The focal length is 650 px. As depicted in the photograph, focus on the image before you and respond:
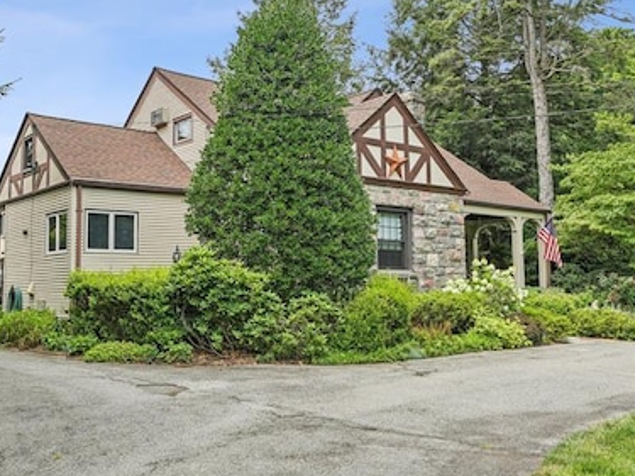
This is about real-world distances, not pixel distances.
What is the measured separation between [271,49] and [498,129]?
19.2 metres

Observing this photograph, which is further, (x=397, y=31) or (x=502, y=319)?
(x=397, y=31)

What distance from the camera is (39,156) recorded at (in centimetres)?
1764

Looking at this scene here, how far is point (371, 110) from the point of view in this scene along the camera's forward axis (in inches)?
741

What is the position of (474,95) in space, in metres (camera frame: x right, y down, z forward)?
(7.17, -6.52, 29.98)

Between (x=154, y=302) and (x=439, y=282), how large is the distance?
34.9 ft

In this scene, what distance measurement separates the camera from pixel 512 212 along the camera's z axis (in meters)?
22.5

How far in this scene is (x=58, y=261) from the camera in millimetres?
16533

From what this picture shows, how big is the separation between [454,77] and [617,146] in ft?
29.5

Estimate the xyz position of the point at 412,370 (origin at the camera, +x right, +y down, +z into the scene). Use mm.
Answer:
(1401, 1961, 9908)

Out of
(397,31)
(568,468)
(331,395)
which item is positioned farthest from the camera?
(397,31)

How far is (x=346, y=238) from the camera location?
38.5ft

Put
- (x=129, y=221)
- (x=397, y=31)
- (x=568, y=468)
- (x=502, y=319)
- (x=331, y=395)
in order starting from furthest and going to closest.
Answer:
1. (x=397, y=31)
2. (x=129, y=221)
3. (x=502, y=319)
4. (x=331, y=395)
5. (x=568, y=468)

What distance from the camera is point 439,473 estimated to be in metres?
4.80

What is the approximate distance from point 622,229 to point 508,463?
56.1 ft

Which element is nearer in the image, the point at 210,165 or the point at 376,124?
the point at 210,165

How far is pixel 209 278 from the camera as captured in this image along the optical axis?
10.6 meters

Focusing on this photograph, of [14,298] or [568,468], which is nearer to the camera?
[568,468]

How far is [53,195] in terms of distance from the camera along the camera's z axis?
1684cm

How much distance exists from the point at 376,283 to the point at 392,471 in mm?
7840

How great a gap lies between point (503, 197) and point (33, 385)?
1787cm

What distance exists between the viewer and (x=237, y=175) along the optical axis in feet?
37.6

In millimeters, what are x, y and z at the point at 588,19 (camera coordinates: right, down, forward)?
(11044, -8942, 26897)
